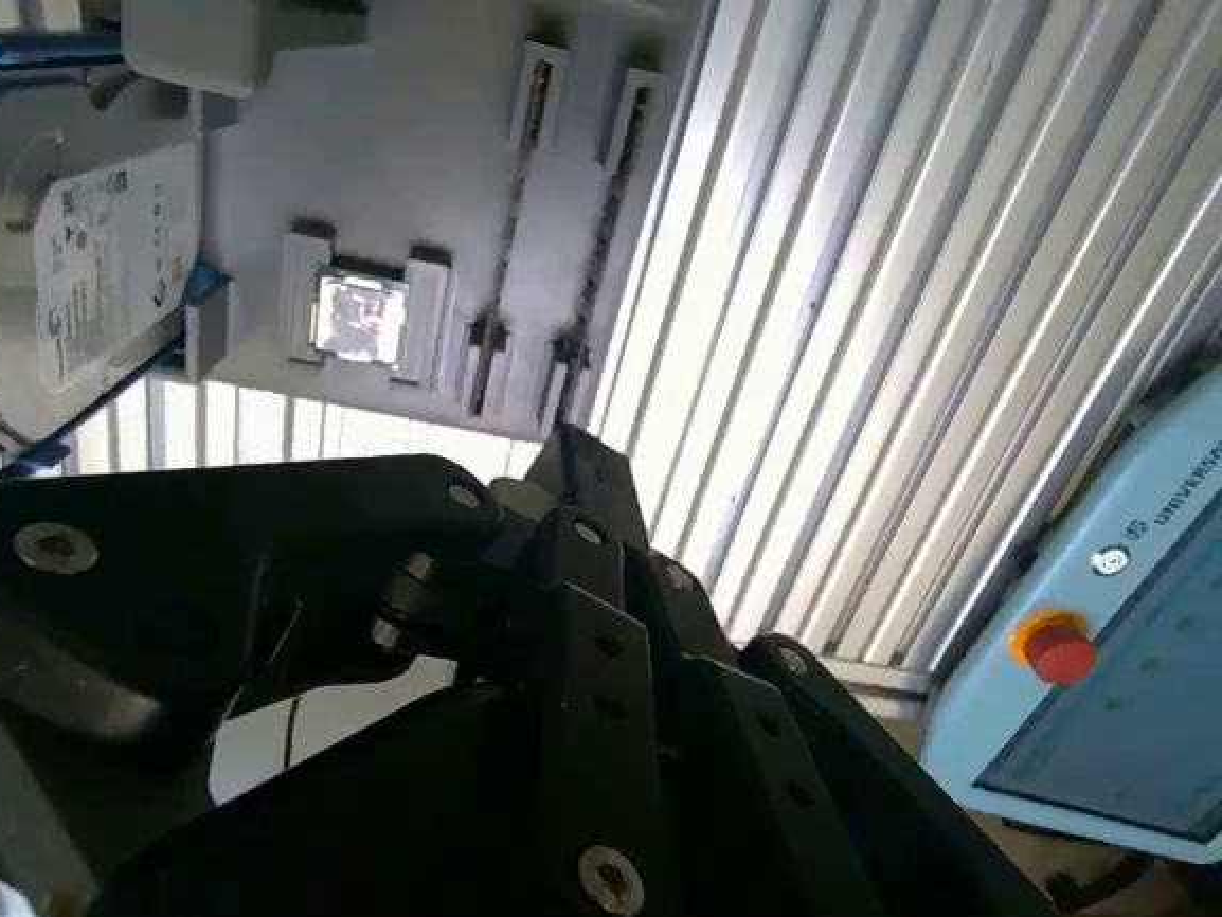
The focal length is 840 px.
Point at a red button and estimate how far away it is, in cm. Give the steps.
Location: (1059, 655)
Opposite edges: (1037, 632), (1084, 678)
Size in pixels = √((1084 − 1037)² + (678 − 632)²) = 66 px
Actual size ≈ 3.0 cm
Distance from the camera = focal length × actual size ÷ size in pixels = 840 × 3.0 ÷ 66 = 38.2 cm
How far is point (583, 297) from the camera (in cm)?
34.4
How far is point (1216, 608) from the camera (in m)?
0.404
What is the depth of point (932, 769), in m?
0.457
